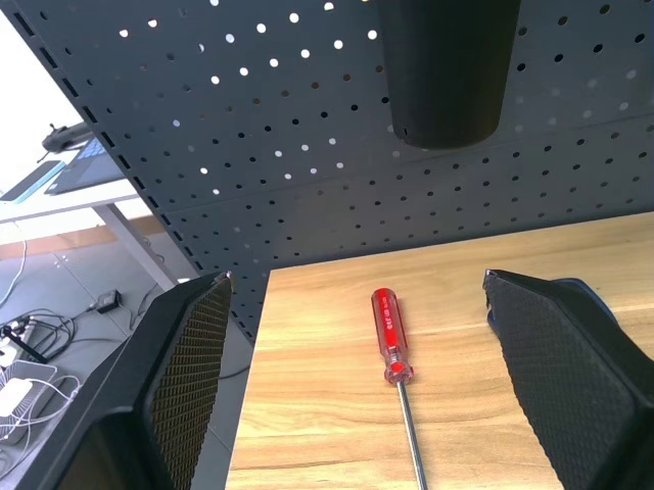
**Question:** What's the camera depth reading for the point at <395, 221>?
**Answer:** Close to 394 millimeters.

**Question:** I need to know which of the point at <430, 443> and the point at <424, 332> is farther from the camera.
**Answer:** The point at <424, 332>, I'd say.

**Question:** Quick sanity check: the point at <387, 119> more than 200 millimeters out from the camera?
**Answer:** yes

**Question:** How far off is the point at <137, 354> from whoever took this picture?
**Answer:** That's 65 millimeters.

**Question:** Could you estimate how far the point at <555, 213> is from the camera?
**Answer:** That's 374 millimeters.

**Question:** Quick sanity check: the point at <271, 93> more than 500 millimeters out from the camera?
**Answer:** no

**Question:** Let me check the distance from the point at <424, 332> to the point at <271, 93>.
**Answer:** Roughly 226 millimeters in a straight line.

